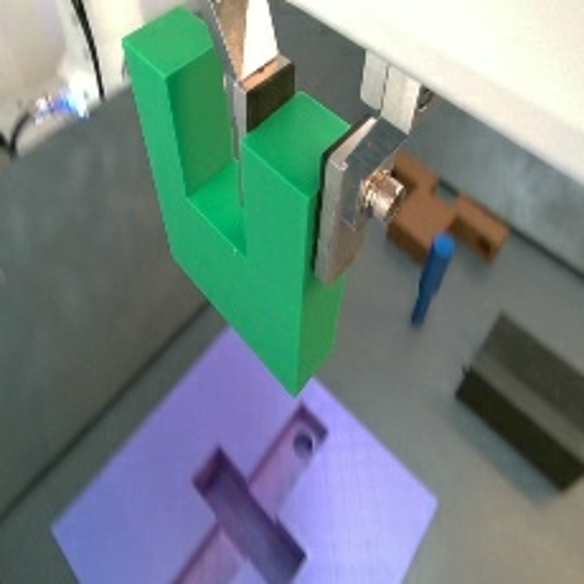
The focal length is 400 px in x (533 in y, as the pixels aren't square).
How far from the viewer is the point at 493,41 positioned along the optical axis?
0.213 ft

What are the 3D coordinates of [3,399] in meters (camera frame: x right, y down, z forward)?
(-0.275, 0.077, 0.361)

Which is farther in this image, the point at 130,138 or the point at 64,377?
the point at 130,138

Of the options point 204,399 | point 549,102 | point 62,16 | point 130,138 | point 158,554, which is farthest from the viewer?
point 62,16

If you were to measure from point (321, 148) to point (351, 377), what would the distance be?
0.340 m

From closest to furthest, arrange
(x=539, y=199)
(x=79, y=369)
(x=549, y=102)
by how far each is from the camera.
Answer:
(x=549, y=102), (x=79, y=369), (x=539, y=199)

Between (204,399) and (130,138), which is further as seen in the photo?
(130,138)

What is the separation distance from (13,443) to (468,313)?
0.513 meters

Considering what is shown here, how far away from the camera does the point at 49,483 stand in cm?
38.2

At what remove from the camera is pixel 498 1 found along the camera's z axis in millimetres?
63

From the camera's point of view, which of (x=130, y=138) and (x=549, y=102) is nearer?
(x=549, y=102)

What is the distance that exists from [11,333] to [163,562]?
0.222m

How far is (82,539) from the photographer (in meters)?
0.309

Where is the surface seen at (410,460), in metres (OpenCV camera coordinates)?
(0.121, 0.130, 0.410)

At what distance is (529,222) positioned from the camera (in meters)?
0.560

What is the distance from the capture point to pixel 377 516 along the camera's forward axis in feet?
1.082

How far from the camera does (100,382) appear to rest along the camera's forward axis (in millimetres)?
413

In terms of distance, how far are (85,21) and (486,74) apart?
0.541 meters

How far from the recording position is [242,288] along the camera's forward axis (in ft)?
0.628

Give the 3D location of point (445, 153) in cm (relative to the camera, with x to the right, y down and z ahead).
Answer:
(23.2, -15.7, 61.5)

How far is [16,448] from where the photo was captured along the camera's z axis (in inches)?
14.41

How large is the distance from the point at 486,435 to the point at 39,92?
821mm

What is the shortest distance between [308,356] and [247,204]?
0.066 metres
